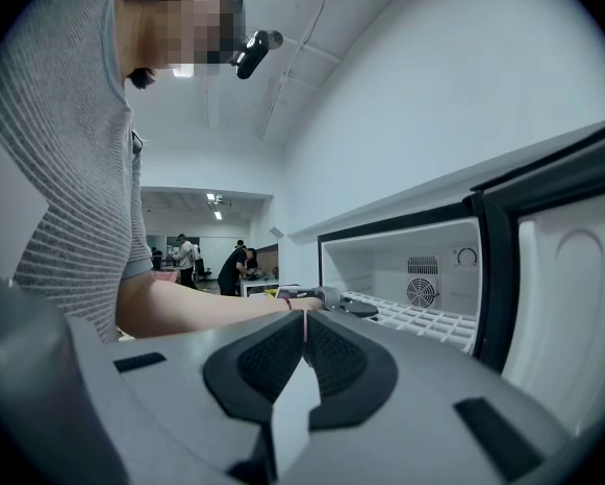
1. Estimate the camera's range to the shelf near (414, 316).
23.9 centimetres
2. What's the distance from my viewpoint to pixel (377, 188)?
84.8 centimetres
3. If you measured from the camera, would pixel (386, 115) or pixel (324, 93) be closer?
pixel (386, 115)
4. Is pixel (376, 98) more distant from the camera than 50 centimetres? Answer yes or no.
yes
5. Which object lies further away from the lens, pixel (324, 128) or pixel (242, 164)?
pixel (242, 164)
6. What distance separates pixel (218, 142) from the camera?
186.0 centimetres
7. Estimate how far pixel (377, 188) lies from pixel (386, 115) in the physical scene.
45.8 centimetres
